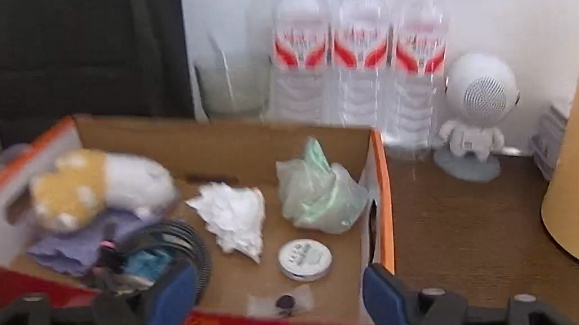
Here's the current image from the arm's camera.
Starting from the centre of the picture, which direction leads toward the orange-rimmed cardboard box near x=384, y=205, right or left? Format: JSON

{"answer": "right"}

Which way, right or left, should you tell someone standing behind the camera and facing the same way to turn so the orange-rimmed cardboard box near x=384, y=205 is straight ahead? Format: JSON

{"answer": "right"}

Taking image rows numbered from the bottom, is the row of the crumpled tissue near x=234, y=217 minus the row of the white figure speaker near x=477, y=110 negative or positive? Format: JSON

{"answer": "negative"}

